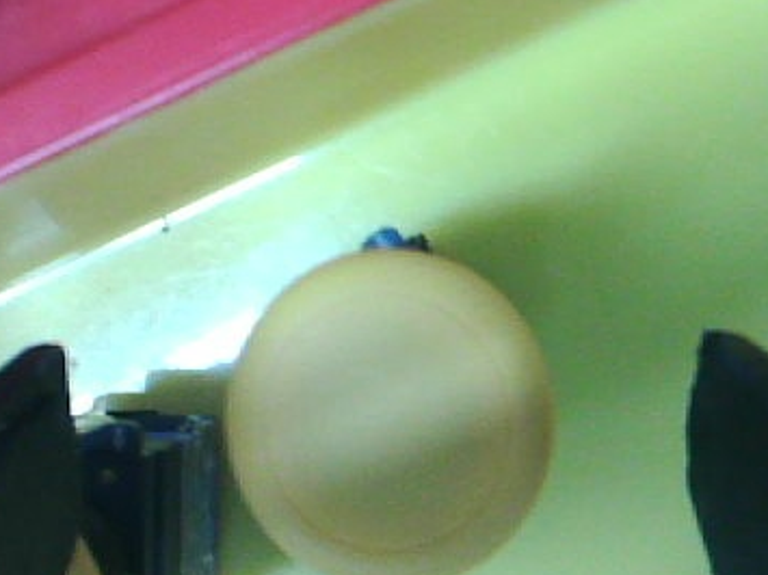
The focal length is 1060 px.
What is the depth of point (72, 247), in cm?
20.2
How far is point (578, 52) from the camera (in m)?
0.20
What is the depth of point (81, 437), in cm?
15.7
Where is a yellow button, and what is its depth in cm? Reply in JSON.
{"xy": [390, 416], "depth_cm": 12.1}
